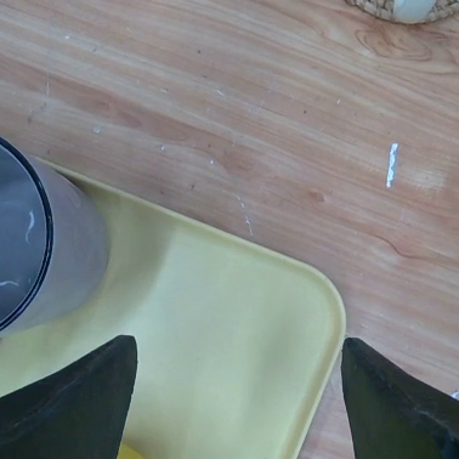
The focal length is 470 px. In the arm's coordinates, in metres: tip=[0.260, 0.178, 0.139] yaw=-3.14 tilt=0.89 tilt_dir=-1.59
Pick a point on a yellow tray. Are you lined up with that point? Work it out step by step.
Yellow tray: at (234, 322)
Spot straight below the gripper: (241, 327)
Offset right in the picture: about -0.004 m
Offset up in the picture: about 0.003 m
Picture right, in the arm's axes = (cos(yaw), sin(yaw)) = (cos(-3.14), sin(-3.14)) = (-1.000, -0.002)
Picture up, in the arm's axes = (-sin(yaw), cos(yaw)) = (0.002, -1.000)
Move = offset right * picture right + offset up * picture up = -0.004 * (-1.000, -0.002) + 0.003 * (0.002, -1.000) = (0.004, -0.003) m
Goal = tip + move = (0.260, 0.178) + (0.004, -0.003) = (0.264, 0.175) m
Length of the move = sqrt(0.004^2 + (-0.003)^2) = 0.005 m
Lined up (within 0.02 m)? 0.005 < 0.02, so yes
